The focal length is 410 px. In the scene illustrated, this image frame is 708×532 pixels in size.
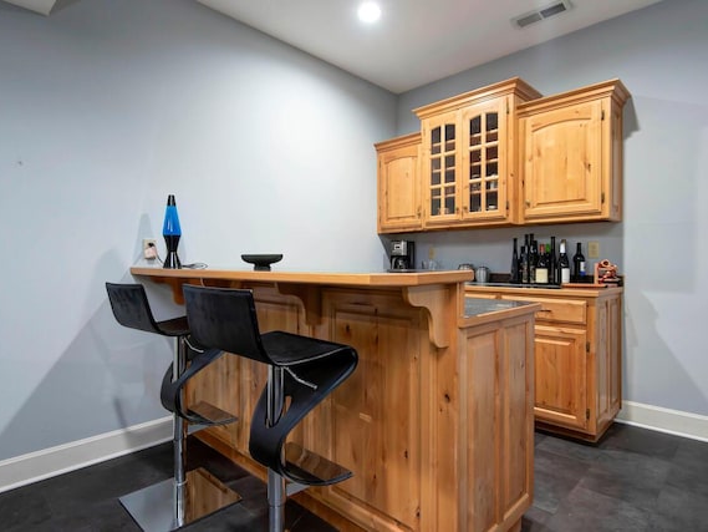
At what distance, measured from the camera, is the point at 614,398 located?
282 cm

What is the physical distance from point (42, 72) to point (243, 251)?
1.50m

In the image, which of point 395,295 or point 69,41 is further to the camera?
point 69,41

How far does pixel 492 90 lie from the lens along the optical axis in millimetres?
3103

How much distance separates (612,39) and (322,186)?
7.95 feet

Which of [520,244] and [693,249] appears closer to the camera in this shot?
[693,249]

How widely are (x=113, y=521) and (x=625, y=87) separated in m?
3.85

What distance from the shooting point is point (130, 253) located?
2470 mm

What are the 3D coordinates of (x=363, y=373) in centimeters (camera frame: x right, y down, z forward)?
(4, 41, 160)

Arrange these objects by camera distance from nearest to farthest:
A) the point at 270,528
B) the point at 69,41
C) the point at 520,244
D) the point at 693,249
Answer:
the point at 270,528 → the point at 69,41 → the point at 693,249 → the point at 520,244

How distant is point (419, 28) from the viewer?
3.09 meters

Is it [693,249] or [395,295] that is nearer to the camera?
[395,295]

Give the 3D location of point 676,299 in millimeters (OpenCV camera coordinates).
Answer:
(2119, 221, 2746)

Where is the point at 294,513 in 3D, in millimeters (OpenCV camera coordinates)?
(-262, 1085, 1811)

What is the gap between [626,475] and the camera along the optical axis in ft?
7.12

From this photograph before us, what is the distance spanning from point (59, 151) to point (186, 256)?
883 millimetres

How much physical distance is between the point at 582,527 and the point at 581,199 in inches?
76.7

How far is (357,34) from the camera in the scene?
3180mm

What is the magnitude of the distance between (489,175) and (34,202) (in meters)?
2.95

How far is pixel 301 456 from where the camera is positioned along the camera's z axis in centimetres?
149

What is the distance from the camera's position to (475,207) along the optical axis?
3264 millimetres

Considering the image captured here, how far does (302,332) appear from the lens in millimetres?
1822

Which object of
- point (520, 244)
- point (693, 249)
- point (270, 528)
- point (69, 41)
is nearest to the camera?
point (270, 528)
